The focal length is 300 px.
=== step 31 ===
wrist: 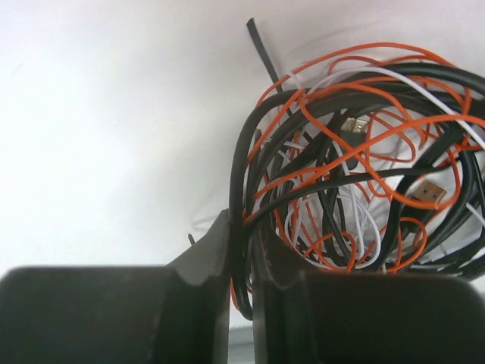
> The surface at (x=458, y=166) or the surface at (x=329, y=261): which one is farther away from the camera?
the surface at (x=329, y=261)
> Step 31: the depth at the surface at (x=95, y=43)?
0.212 m
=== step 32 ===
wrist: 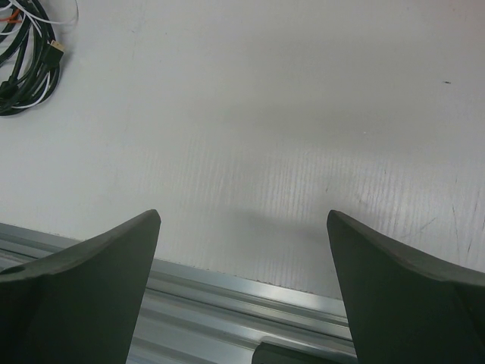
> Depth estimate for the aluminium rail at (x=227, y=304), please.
0.264 m
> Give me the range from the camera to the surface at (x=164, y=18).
0.293 m
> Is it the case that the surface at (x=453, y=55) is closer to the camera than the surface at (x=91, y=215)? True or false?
true
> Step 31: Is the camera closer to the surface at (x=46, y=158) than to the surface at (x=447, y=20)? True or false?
false
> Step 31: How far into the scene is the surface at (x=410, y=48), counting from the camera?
0.167 m
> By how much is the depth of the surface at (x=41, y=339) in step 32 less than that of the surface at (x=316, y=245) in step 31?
0.134 m
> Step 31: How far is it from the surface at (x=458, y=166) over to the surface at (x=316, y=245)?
0.097 m
